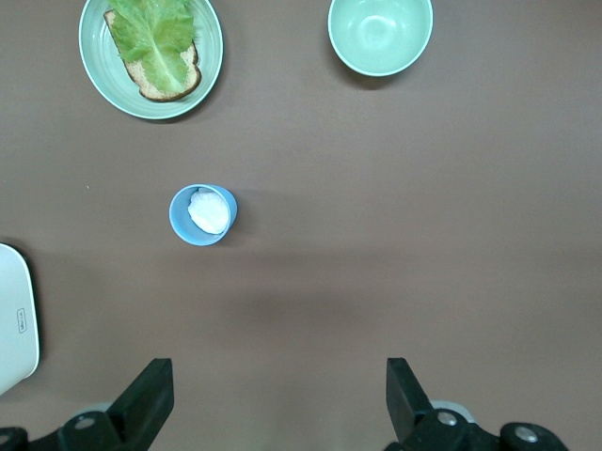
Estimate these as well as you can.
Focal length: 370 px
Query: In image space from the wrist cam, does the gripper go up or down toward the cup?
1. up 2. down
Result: 1
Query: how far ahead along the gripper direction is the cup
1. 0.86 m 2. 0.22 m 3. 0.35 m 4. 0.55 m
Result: 3
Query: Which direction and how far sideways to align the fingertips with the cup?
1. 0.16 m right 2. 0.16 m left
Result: 2
